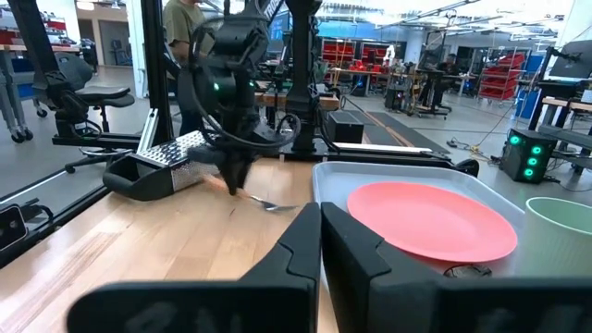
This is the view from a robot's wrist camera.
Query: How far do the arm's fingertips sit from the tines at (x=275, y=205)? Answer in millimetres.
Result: 428 mm
